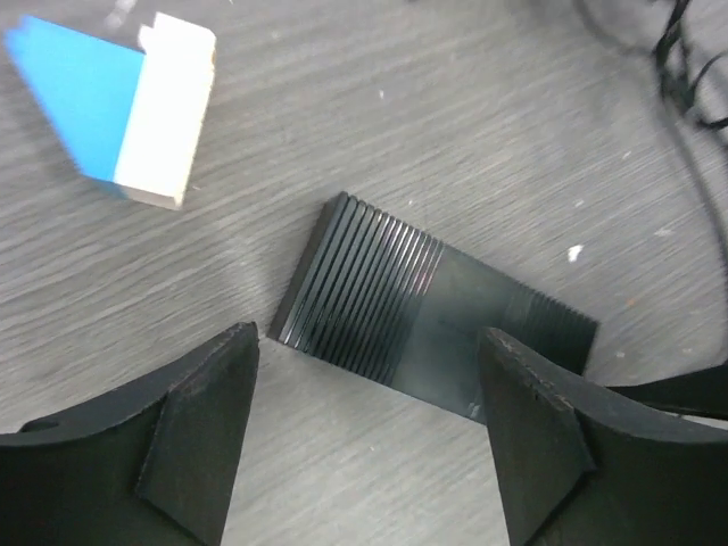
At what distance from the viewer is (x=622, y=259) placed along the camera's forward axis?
0.884 ft

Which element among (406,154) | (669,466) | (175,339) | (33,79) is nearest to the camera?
(669,466)

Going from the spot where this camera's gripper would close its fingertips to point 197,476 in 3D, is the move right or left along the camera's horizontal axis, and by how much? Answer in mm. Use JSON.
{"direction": "left", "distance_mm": 34}

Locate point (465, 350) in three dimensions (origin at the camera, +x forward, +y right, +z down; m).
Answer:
(0.211, 0.044, 0.034)

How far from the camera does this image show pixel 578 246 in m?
0.26

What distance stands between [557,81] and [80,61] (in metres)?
0.22

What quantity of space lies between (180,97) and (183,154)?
0.02 metres

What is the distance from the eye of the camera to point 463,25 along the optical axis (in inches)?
9.71

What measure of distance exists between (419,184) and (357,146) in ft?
0.11

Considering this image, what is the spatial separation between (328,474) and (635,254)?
20.4 centimetres

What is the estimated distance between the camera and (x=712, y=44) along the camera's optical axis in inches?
11.72

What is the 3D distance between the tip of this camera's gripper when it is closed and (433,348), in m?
0.07

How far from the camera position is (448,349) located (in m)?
0.21

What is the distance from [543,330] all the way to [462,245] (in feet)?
0.18

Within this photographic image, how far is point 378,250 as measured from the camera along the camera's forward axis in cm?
20.2

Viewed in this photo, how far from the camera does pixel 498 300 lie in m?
0.22

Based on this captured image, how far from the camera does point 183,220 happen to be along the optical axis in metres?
0.20

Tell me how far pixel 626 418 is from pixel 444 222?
0.17 m

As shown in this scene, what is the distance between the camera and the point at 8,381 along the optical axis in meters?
0.18

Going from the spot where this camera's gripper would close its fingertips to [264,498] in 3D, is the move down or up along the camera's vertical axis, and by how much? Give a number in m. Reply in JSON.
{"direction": "down", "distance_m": 0.077}

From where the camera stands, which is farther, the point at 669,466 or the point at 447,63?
the point at 447,63

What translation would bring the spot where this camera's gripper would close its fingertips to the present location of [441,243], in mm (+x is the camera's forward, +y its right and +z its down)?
(61, 33, -31)

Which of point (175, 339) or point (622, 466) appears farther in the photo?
point (175, 339)

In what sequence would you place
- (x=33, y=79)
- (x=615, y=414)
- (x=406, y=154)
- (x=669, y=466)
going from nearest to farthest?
(x=669, y=466)
(x=615, y=414)
(x=33, y=79)
(x=406, y=154)

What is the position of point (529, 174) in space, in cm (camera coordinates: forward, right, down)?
(25.4, 8.6, -5.1)

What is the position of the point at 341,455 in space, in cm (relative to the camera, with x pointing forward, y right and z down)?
(21.9, -1.0, 8.2)

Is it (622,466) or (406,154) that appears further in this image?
(406,154)
